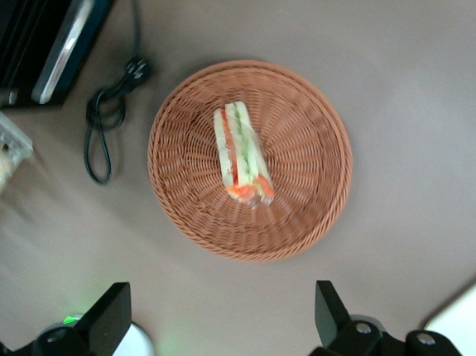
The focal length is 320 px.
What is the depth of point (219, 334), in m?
0.60
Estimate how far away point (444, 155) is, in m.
0.46
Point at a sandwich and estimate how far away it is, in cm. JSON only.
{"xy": [243, 154], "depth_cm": 40.0}
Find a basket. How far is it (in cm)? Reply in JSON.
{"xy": [324, 199], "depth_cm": 47.1}
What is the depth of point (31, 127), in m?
0.55
